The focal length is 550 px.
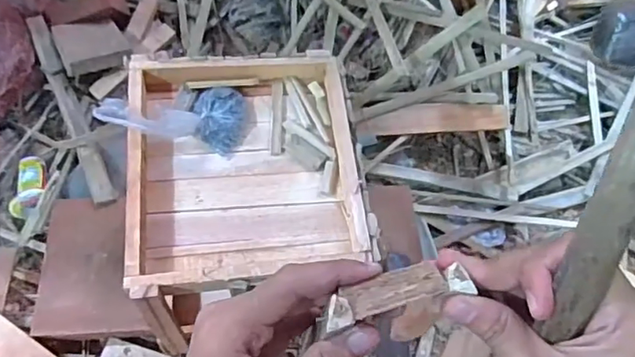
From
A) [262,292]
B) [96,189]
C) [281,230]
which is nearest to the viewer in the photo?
[262,292]

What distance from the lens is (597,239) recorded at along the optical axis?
0.220m

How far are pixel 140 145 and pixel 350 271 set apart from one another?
0.372 m

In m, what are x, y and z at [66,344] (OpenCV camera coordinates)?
(-0.354, 0.234, 0.773)

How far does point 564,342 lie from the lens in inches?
9.90

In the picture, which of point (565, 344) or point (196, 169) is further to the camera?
point (196, 169)

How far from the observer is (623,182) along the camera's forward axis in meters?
0.203

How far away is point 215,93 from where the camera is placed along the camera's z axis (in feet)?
2.025

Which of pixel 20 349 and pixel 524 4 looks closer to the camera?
pixel 20 349

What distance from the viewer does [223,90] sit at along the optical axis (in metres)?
0.621

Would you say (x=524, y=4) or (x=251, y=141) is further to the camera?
(x=524, y=4)

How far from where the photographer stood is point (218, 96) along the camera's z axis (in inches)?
24.24

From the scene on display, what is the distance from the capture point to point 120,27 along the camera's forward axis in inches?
38.46

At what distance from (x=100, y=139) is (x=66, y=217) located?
0.145m

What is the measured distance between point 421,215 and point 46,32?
2.290ft

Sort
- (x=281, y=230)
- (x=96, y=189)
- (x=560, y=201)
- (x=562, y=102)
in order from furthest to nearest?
1. (x=562, y=102)
2. (x=560, y=201)
3. (x=96, y=189)
4. (x=281, y=230)

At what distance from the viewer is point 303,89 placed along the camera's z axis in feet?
2.113

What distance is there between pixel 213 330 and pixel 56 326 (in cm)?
60.4

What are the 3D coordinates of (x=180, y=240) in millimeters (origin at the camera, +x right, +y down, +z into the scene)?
(-138, 62, 551)

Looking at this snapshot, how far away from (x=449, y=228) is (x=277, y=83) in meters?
0.388

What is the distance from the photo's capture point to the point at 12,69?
916 millimetres

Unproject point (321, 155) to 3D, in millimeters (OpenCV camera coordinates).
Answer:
(4, -25, 599)

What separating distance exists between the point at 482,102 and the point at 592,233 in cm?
74.2
